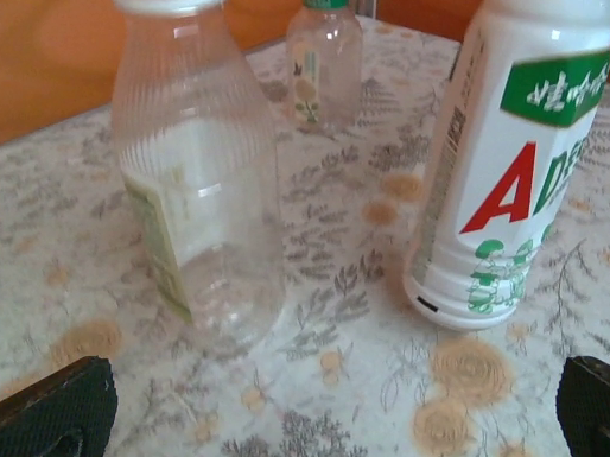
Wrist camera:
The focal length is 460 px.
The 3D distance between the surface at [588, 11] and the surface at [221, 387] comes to twenty-four centimetres.
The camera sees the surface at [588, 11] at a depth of fifteen centimetres.
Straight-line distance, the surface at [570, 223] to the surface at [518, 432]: nineteen centimetres.
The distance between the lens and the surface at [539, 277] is thirty-one centimetres.
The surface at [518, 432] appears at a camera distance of twenty-three centimetres.
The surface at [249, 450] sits twenty-three centimetres from the camera.
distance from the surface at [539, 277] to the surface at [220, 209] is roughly twenty-three centimetres
